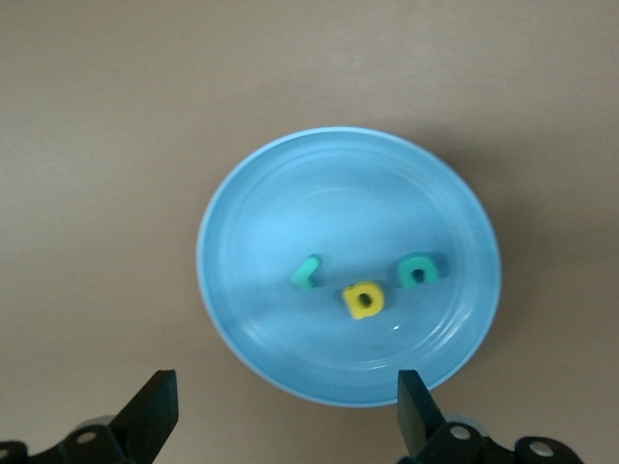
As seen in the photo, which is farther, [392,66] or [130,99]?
[130,99]

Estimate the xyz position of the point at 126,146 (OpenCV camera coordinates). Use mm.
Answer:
(-135, -65, 270)

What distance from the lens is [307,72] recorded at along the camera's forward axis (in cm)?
23.1

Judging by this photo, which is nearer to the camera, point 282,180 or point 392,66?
point 392,66

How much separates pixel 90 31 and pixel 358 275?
9.63 inches

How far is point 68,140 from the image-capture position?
0.28 metres

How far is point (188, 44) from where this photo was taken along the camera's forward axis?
240mm

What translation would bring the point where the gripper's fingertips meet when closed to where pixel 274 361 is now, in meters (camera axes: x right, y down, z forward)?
(-0.019, 0.032, 0.118)

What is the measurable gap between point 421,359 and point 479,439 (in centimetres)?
16.7

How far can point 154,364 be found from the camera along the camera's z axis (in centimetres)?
32.8

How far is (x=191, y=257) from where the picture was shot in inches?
11.35

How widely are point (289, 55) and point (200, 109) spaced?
70 mm

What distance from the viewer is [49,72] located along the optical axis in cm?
26.4

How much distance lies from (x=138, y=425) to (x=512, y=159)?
0.756 ft

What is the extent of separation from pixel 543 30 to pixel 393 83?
82 millimetres

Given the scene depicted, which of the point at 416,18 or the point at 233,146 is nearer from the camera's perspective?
the point at 416,18

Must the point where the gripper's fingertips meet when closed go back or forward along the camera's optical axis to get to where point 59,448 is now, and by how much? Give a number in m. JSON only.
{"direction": "back", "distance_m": 0.064}

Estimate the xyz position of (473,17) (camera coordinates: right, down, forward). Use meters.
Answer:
(0.089, -0.121, 0.205)

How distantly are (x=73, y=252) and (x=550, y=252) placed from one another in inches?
14.07

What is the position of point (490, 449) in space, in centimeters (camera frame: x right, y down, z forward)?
(4.8, 5.8, 10.0)

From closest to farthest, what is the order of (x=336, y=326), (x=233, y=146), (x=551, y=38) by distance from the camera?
(x=551, y=38)
(x=233, y=146)
(x=336, y=326)

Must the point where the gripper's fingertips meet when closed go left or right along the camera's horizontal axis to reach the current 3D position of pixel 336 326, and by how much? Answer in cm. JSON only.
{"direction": "right", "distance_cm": 2.8}

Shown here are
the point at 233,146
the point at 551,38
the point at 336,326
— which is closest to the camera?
the point at 551,38

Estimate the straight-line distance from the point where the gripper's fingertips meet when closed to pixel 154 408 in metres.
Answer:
0.06

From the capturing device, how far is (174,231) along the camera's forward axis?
0.931ft

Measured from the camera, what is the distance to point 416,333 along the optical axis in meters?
0.26

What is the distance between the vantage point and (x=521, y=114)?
0.21 metres
